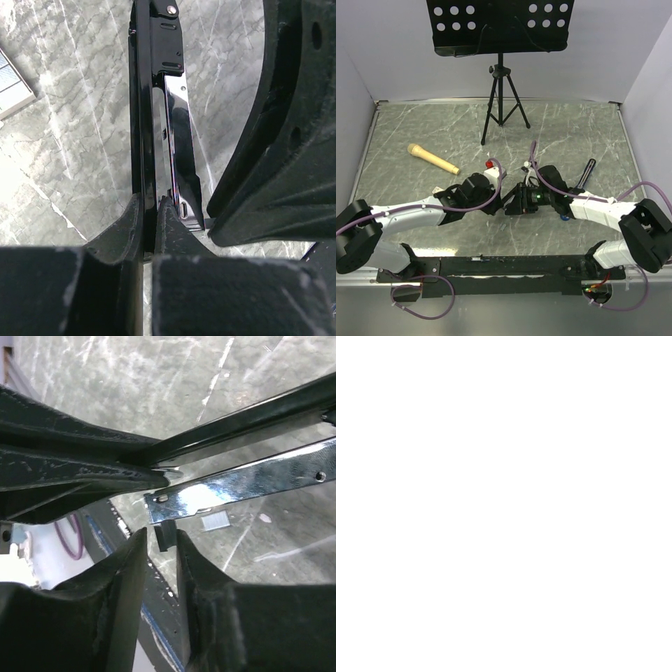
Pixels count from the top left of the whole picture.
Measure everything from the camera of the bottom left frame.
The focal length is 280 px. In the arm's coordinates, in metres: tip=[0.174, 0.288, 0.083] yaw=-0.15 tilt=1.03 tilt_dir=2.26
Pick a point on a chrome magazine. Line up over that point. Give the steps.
Chrome magazine: pixel (249, 479)
Where the gripper would land: (242, 512)
Gap right in the picture ~ 0.048 m
Gap up in the picture ~ 0.037 m
Picture right, in the arm's axes = (cos(yaw), sin(yaw)) = (cos(-0.15), sin(-0.15)) = (0.989, -0.149)
Picture up, in the arm's axes = (-sin(yaw), cos(yaw)) = (0.149, 0.989)
Move = gap right * picture right + gap up * picture up = 0.048 * (0.989, -0.149) + 0.037 * (0.149, 0.989) = (0.053, 0.029) m
New position = tip + move = (0.174, 0.288) + (0.053, 0.029) = (0.227, 0.317) m
Distance to move = sqrt(0.053**2 + 0.029**2) = 0.060 m
Lined up already (within 0.02 m)? 0.060 >= 0.02, so no
